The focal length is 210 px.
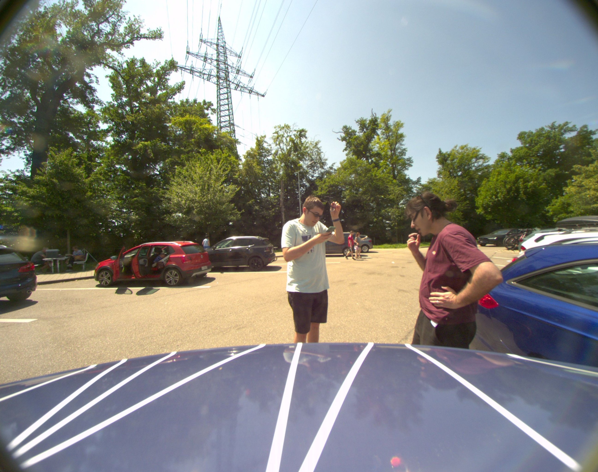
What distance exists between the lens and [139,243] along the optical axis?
790 inches

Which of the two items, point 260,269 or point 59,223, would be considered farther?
point 59,223

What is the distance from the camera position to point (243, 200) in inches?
1014

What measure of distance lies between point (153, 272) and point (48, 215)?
362 inches

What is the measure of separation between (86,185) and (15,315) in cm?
1038

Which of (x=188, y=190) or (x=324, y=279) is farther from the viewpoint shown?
(x=188, y=190)

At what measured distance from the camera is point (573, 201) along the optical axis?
1466 centimetres

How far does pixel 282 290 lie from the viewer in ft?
6.72

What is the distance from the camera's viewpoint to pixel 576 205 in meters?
15.3

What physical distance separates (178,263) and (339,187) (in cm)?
2803

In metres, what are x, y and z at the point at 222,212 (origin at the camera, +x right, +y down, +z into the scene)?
(-5.79, -1.93, 15.77)

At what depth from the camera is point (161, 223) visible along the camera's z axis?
20.3 meters

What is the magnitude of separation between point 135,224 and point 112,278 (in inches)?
590

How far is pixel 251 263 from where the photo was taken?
950 cm

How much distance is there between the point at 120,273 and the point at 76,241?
53.3 ft

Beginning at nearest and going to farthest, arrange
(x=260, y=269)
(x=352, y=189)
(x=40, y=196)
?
(x=260, y=269)
(x=40, y=196)
(x=352, y=189)

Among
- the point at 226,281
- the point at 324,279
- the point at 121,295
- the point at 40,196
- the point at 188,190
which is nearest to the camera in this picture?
the point at 324,279

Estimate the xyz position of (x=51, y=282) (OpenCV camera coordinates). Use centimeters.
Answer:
(-975, 175, 824)

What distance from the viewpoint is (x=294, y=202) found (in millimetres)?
29319

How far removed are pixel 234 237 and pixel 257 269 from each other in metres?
13.9

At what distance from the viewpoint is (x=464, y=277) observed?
1090mm

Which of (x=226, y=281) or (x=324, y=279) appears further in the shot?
(x=226, y=281)

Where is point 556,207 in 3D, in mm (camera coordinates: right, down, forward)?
(36743, -4368, 30123)
